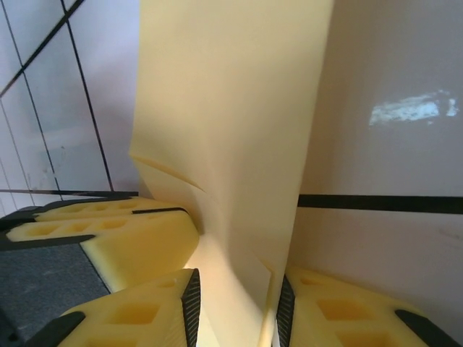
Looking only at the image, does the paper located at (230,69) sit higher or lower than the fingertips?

Higher.

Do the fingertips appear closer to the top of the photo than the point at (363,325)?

Yes.

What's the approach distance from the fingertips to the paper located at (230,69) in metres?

Around 0.024 m.

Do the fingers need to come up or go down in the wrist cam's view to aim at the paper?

Up.

